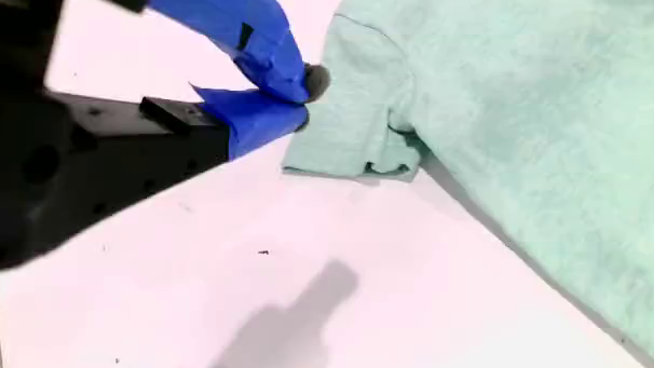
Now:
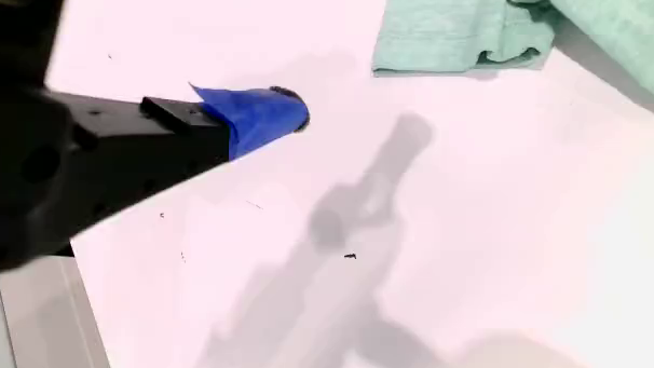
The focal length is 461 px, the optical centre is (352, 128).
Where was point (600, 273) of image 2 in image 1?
[443, 266]
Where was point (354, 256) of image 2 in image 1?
[267, 252]
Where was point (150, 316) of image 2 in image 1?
[56, 308]
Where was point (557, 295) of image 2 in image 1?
[412, 282]
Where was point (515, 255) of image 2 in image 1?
[389, 252]
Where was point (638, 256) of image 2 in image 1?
[469, 253]
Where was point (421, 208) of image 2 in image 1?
[328, 217]
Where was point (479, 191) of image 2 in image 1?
[373, 205]
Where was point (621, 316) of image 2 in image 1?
[451, 297]
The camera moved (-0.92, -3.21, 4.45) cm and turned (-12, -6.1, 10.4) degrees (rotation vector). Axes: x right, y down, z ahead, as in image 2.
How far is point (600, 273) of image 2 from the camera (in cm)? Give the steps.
Match in image 1: (443, 266)
Lens distortion: too large to triangulate
Estimated depth ≈ 12.8 cm
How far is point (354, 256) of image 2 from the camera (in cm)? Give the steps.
Match in image 1: (267, 252)
Lens distortion: too large to triangulate
Estimated depth ≈ 17.5 cm
